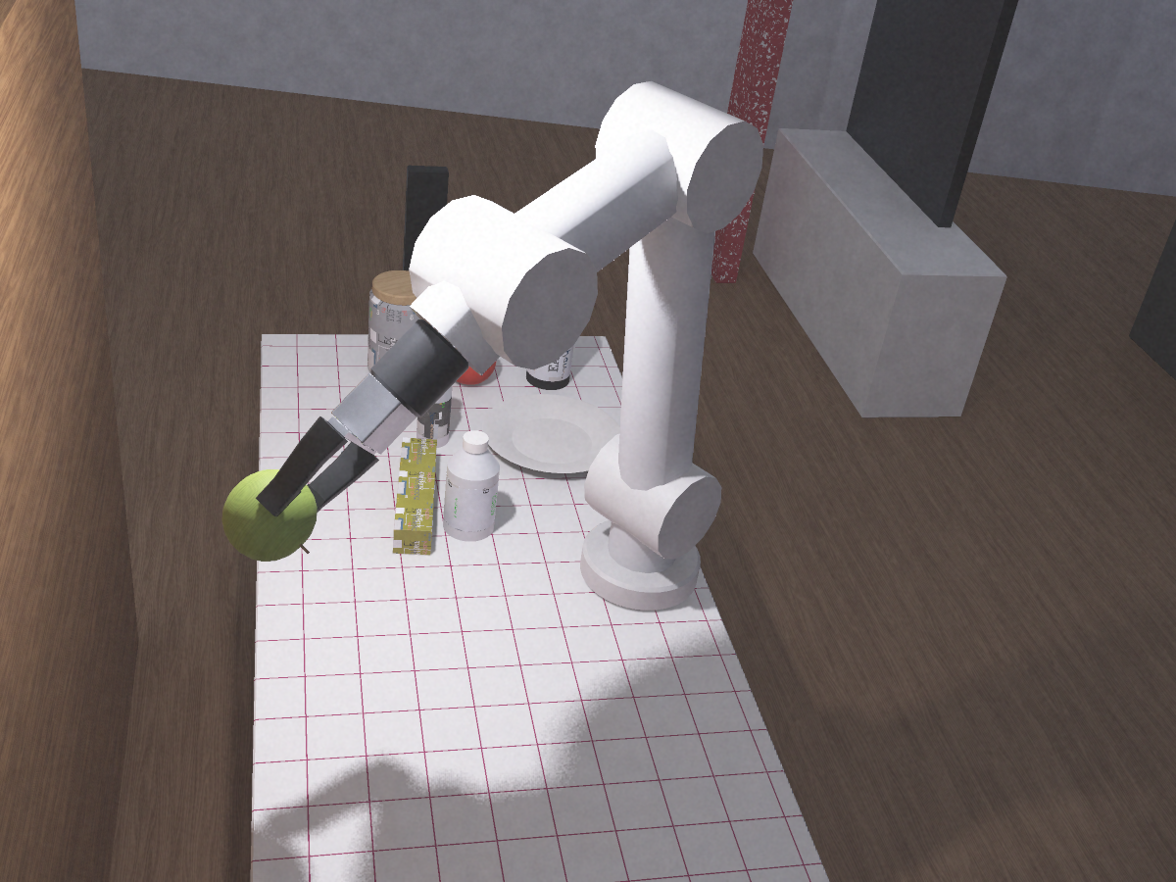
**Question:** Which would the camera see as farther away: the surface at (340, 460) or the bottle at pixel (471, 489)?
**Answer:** The bottle at pixel (471, 489).

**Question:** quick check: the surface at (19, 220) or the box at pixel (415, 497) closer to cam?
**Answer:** That's the surface at (19, 220).

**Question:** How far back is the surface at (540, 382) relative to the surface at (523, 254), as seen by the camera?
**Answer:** Depth difference is 0.86 meters.

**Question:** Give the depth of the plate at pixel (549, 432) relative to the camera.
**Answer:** Roughly 1.78 meters from the viewpoint.

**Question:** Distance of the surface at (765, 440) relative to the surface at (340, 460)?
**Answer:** Around 1.97 meters, point to point.

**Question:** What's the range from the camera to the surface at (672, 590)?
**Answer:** 1.49 meters.

